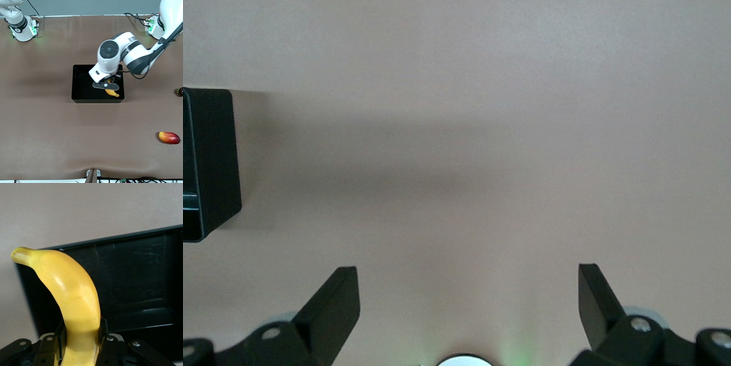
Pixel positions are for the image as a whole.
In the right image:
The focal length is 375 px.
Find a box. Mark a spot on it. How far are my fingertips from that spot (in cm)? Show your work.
Where the fingertips would meet: pixel (469, 271), depth: about 16.4 cm
Box: pixel (207, 164), depth: about 56.9 cm
Ahead = object depth - fingertip depth = 56.9 - 16.4 = 40.5 cm
Right of the fingertips: about -43.0 cm
Down from the fingertips: about -1.5 cm
Straight-line distance = sqrt(ahead^2 + right^2 + down^2) = sqrt(40.5^2 + (-43.0)^2 + (-1.5)^2) = 59.1 cm
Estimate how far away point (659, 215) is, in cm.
65.8
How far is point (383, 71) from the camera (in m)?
0.627
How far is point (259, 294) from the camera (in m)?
0.705
